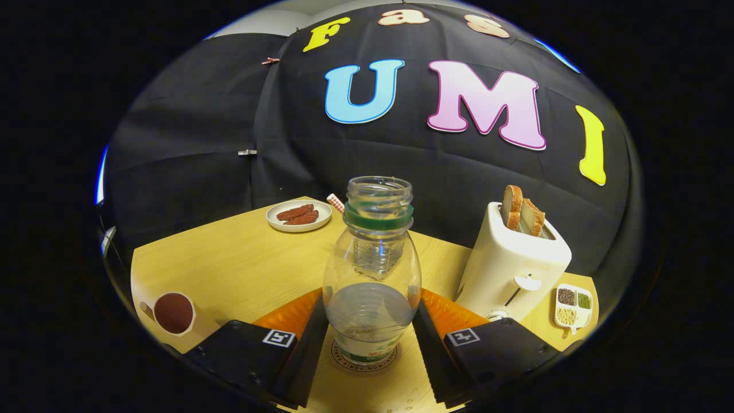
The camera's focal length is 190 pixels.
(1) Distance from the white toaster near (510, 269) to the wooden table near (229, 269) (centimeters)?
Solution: ~46.5 cm.
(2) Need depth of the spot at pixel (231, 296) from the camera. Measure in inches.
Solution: ~8.8 in.
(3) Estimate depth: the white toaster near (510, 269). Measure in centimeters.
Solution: ~15.1 cm.
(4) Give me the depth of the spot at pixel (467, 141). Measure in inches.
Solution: ~16.7 in.
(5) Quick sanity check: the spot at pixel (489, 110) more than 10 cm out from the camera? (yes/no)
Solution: Yes.
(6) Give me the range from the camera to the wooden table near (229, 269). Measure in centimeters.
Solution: ~28.9 cm.
